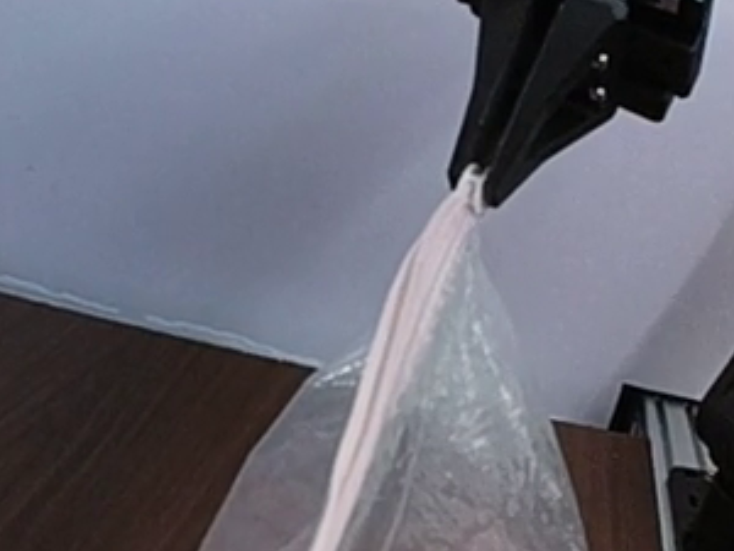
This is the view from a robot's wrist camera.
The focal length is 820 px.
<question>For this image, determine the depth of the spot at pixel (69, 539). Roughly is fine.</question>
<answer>48 cm.</answer>
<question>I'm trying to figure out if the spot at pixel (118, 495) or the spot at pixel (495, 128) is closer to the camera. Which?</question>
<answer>The spot at pixel (495, 128).</answer>
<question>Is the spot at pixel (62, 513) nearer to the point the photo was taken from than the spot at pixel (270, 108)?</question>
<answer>Yes.</answer>
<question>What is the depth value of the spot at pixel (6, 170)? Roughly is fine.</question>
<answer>78 cm.</answer>
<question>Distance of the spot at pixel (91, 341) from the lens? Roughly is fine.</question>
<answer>70 cm.</answer>
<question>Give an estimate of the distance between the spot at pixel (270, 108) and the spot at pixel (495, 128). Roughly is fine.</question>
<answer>45 cm.</answer>
